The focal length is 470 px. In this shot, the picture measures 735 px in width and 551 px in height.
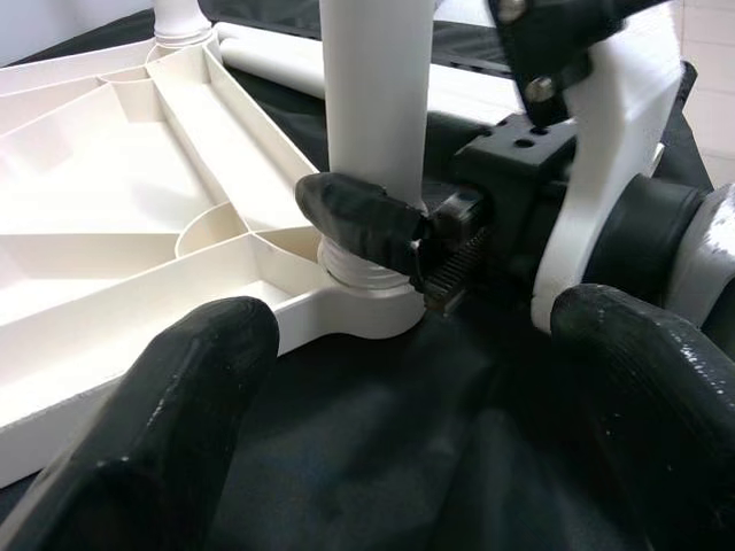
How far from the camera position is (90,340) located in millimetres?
188

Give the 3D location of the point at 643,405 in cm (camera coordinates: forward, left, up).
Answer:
(6.9, -4.1, -2.0)

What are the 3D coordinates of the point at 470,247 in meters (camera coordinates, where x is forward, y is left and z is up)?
(0.144, -0.031, 0.008)

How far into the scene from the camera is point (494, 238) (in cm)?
14.0

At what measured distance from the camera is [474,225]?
0.134 m

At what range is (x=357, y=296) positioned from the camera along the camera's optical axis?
0.184 metres

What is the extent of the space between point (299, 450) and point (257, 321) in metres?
0.099

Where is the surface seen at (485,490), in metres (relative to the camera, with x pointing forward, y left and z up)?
(0.154, -0.039, -0.072)

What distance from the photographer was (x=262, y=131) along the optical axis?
0.970 ft

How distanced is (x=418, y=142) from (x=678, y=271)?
0.274 feet

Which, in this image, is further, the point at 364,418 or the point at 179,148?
the point at 179,148

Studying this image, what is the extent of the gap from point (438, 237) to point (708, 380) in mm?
85

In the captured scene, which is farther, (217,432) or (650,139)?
(650,139)

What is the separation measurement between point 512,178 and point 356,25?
0.061m

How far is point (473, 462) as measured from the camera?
162 millimetres

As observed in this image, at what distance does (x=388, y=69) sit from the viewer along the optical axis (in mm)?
134

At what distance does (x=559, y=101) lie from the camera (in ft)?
0.373

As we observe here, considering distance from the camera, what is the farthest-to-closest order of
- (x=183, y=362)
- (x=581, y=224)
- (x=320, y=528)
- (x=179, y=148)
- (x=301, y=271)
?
(x=179, y=148) > (x=301, y=271) > (x=320, y=528) > (x=581, y=224) > (x=183, y=362)

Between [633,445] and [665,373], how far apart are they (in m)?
0.014

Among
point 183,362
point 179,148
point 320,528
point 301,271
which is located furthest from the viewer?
point 179,148

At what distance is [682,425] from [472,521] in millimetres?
104

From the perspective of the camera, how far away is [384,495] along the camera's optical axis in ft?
0.513
